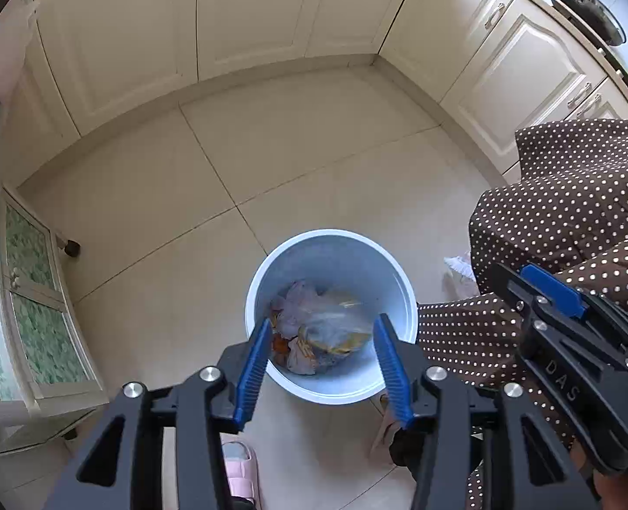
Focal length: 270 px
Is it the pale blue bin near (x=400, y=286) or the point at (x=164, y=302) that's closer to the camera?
The pale blue bin near (x=400, y=286) is nearer.
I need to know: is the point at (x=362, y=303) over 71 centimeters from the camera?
No
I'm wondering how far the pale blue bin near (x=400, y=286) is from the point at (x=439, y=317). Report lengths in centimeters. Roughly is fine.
Somewhere around 9 centimeters.
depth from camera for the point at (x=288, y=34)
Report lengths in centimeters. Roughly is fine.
Looks like 71 centimeters.
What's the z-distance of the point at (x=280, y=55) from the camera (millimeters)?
Roughly 787 millimeters.
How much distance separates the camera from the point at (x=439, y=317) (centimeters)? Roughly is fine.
Close to 32 centimeters.
